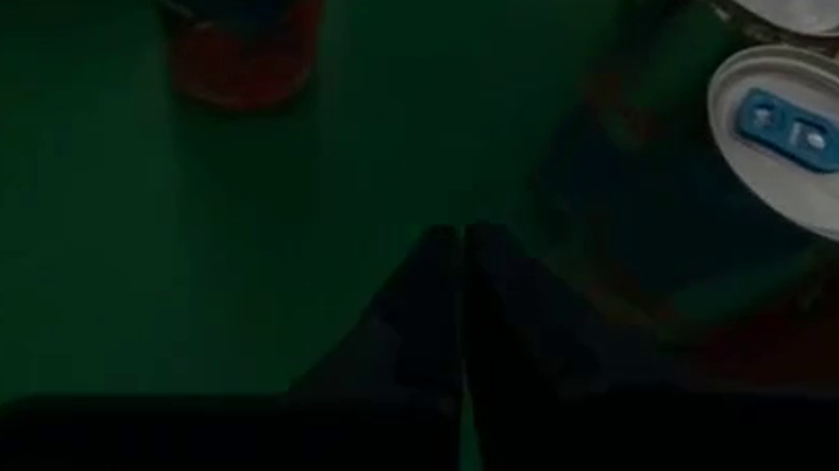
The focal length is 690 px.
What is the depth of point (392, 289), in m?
0.081
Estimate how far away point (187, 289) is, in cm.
24.8
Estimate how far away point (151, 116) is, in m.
0.284
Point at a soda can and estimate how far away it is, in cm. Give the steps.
Location: (787, 191)
Opposite edges: (705, 98), (796, 289)
Span in pixels = sqrt((796 - 705)^2 + (289 - 98)^2) = 212 px
True span ≈ 4.7 cm
Distance from the camera = focal length * true span / span in pixels = 690 * 4.7 / 212 = 15.3 cm
